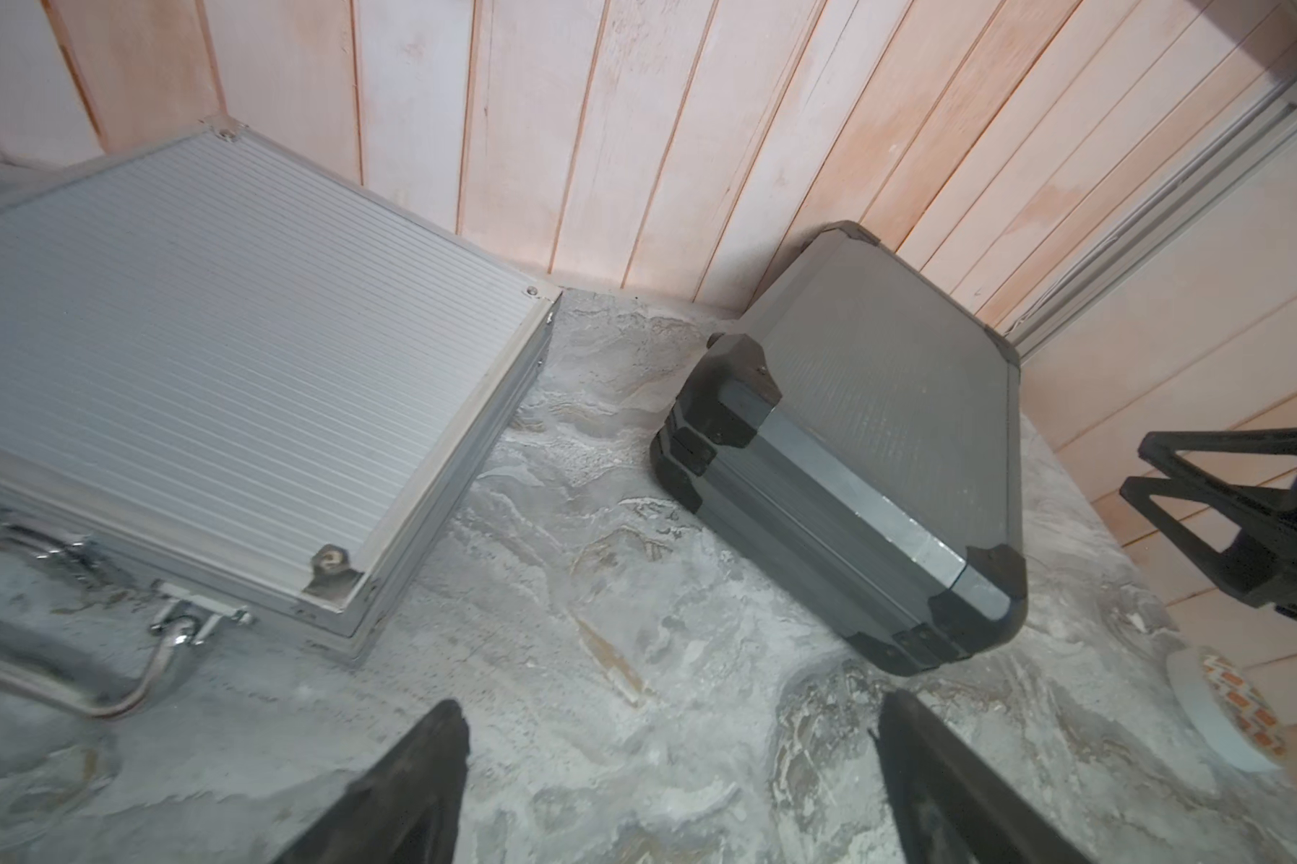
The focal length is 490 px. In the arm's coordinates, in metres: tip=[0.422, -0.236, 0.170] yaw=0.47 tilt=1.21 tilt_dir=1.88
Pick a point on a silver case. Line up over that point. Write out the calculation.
Silver case: pixel (242, 357)
Where the gripper would land: (534, 809)
Gap right in the picture ~ -0.153 m
Gap up in the picture ~ 0.131 m
Picture right, in the arm's axes = (cos(yaw), sin(yaw)) = (cos(0.47), sin(0.47)) = (0.892, 0.453)
Picture up, in the arm's axes = (-sin(yaw), cos(yaw)) = (-0.453, 0.892)
Move = gap right * picture right + gap up * picture up = -0.153 * (0.892, 0.453) + 0.131 * (-0.453, 0.892) = (-0.196, 0.048) m
Goal = tip + move = (0.422, -0.236) + (-0.196, 0.048) = (0.226, -0.188) m
Distance to move = sqrt((-0.196)**2 + 0.048**2) = 0.202 m
Lined up to begin with (within 0.02 m)? 0.202 >= 0.02, so no
